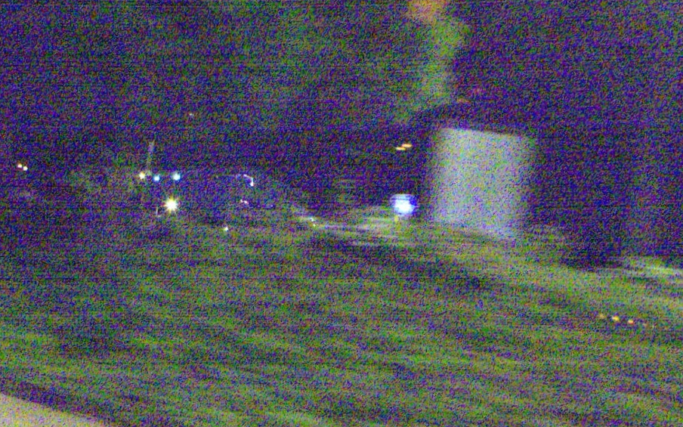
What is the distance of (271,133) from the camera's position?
12153mm

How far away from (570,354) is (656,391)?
3.26 ft

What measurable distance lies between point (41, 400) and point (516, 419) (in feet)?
16.9

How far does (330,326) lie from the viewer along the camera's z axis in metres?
9.41

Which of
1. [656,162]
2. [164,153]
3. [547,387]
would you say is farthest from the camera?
[164,153]

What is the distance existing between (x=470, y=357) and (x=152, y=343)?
3.87 m

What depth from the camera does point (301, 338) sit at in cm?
909

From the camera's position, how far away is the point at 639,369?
8.15m

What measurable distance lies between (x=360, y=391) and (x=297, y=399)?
668mm

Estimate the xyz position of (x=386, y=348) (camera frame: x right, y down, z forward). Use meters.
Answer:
(0.52, 1.54, 9.00)

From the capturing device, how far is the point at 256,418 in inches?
295

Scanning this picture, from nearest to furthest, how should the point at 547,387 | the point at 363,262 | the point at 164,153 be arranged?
1. the point at 547,387
2. the point at 363,262
3. the point at 164,153

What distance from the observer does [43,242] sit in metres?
12.8

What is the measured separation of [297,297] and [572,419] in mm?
4191

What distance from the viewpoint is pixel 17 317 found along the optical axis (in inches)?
384

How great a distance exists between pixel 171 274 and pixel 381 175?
11450 millimetres

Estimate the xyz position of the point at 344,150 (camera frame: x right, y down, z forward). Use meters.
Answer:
(0.03, -1.22, 15.39)

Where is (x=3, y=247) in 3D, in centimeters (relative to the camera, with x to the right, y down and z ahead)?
(-603, 54, 1259)

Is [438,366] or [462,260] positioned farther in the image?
[462,260]

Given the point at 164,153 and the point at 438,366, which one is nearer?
the point at 438,366

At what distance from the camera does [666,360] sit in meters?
8.41

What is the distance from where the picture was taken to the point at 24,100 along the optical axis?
11.3 m
